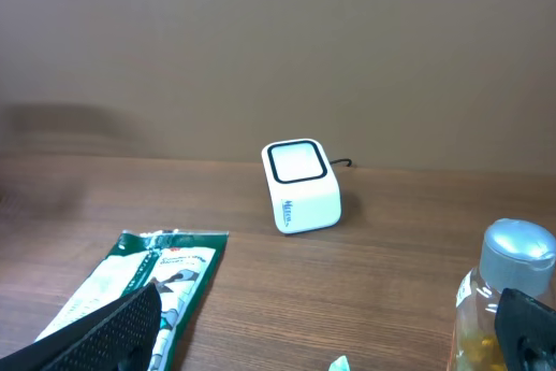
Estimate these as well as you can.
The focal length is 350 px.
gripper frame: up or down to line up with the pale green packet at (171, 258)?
Down
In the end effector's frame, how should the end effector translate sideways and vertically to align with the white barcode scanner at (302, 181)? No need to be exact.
Left 4 cm, down 12 cm
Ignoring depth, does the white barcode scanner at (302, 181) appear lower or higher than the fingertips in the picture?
Higher
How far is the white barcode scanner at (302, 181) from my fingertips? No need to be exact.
Roughly 36 cm
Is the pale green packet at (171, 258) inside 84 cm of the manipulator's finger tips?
Yes
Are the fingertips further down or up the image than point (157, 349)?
Up
